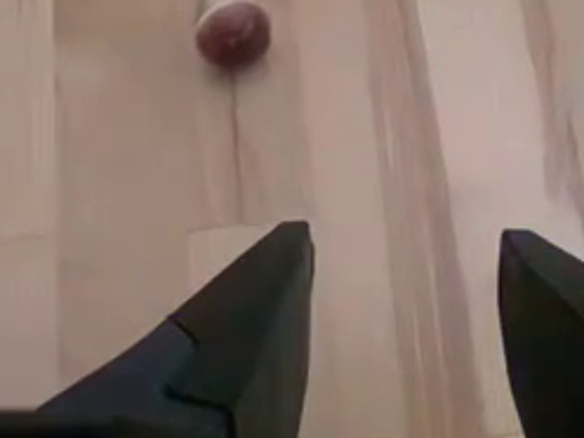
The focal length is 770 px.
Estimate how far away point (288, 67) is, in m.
0.28
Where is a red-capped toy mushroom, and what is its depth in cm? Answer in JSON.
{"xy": [234, 29], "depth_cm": 26.4}
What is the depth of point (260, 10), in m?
0.27
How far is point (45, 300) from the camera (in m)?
0.26
